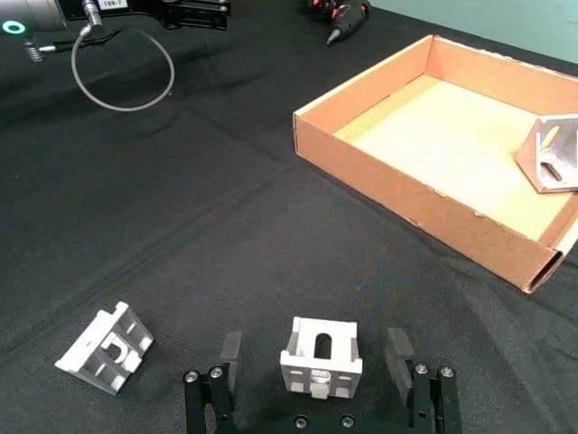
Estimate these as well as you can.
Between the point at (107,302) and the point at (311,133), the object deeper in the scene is the point at (311,133).
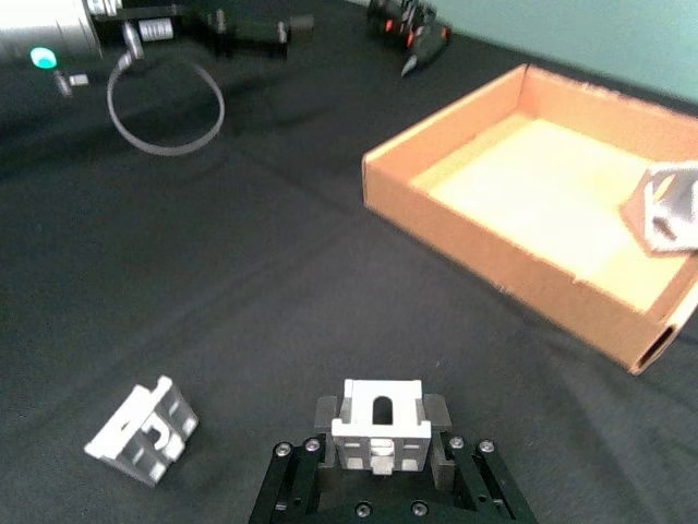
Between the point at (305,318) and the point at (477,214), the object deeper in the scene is the point at (477,214).
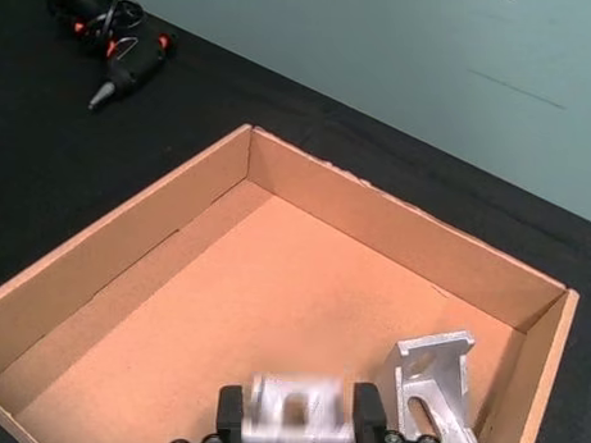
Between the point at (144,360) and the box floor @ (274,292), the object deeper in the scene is the box floor @ (274,292).
